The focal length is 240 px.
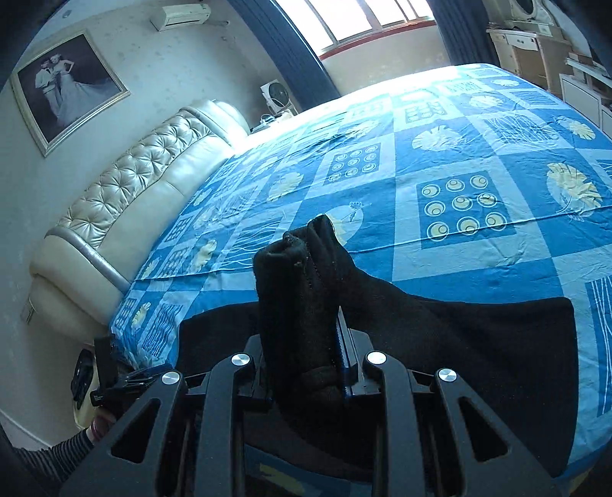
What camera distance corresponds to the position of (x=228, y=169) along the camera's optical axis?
127.3 cm

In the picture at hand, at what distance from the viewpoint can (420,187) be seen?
0.363 m

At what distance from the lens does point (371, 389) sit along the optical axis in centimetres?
6.4

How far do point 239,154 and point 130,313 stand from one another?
1.184m

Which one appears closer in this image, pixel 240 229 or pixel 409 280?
pixel 409 280

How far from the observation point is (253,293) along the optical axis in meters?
0.404

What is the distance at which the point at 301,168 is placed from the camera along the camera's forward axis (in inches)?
26.76

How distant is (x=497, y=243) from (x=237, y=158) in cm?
147.8

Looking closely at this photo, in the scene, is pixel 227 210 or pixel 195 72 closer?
pixel 227 210

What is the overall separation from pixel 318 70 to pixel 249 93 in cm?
86.5

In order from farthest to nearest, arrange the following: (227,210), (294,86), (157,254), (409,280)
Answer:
(294,86), (157,254), (227,210), (409,280)

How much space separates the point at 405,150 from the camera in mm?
467

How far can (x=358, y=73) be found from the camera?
7.079ft

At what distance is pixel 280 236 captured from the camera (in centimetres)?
47.8

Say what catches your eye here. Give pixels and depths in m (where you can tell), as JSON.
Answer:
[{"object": "leg hem", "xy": [301, 275]}, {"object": "black pants", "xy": [477, 344], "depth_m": 0.159}, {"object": "tufted headboard", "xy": [145, 183], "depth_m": 1.059}]

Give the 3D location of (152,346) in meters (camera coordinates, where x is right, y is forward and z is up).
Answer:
(-0.411, 0.477, -0.232)

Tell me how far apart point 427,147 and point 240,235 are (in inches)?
19.99

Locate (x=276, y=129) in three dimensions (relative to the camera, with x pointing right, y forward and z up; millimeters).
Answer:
(-227, 1416, 878)
